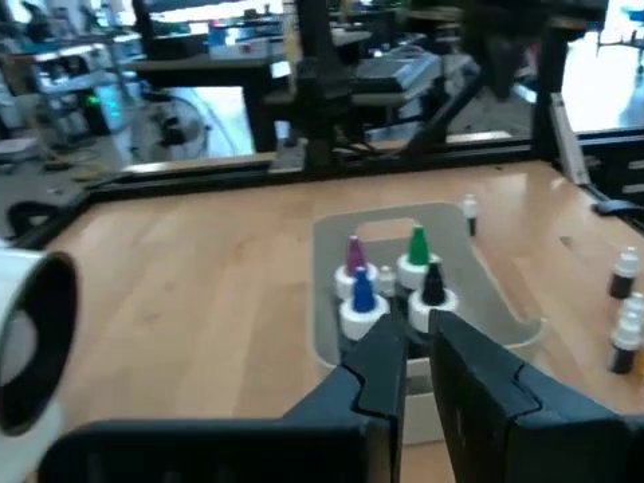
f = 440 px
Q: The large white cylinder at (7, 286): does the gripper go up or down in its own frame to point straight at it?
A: down
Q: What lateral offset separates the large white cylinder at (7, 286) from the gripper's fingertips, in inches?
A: 7.9 inches left
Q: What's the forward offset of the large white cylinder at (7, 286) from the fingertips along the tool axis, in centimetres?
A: 10.7 centimetres
